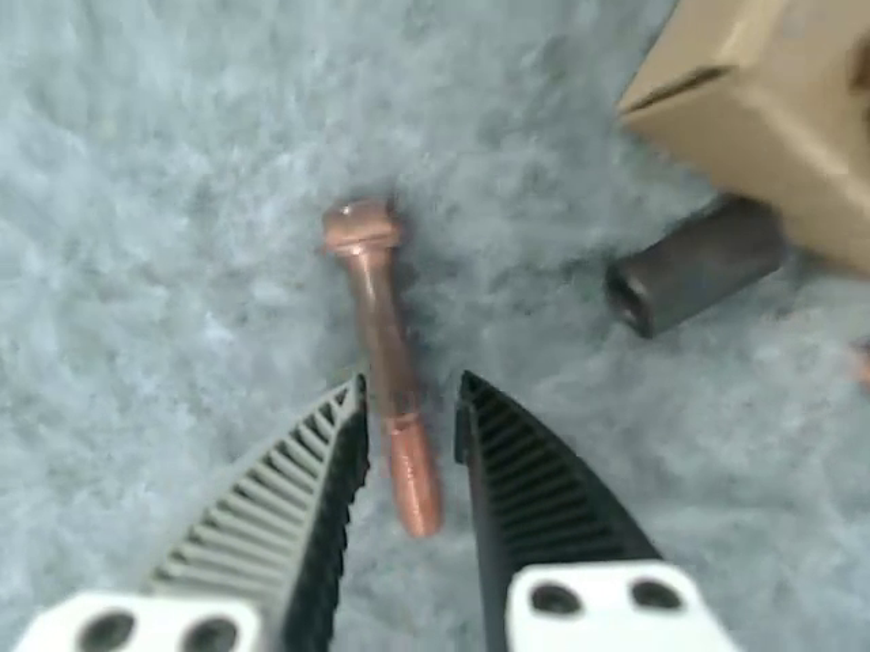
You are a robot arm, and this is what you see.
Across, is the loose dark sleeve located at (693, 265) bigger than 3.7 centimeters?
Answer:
no
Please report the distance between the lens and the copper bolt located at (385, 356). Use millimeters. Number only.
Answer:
122
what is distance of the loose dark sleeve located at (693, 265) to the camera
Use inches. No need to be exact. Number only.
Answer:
5
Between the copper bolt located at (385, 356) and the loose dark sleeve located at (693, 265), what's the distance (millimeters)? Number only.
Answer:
63
